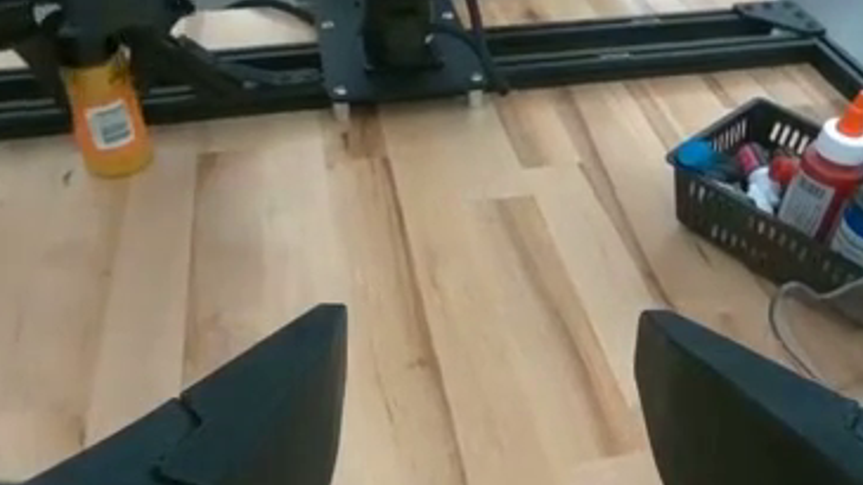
distance left right from fingers to the orange bottle at (109, 110) in cm?
Just about 21.8 cm to the left.

What's the depth of the orange bottle at (109, 110) in this frame in cm?
48.3 cm or so.

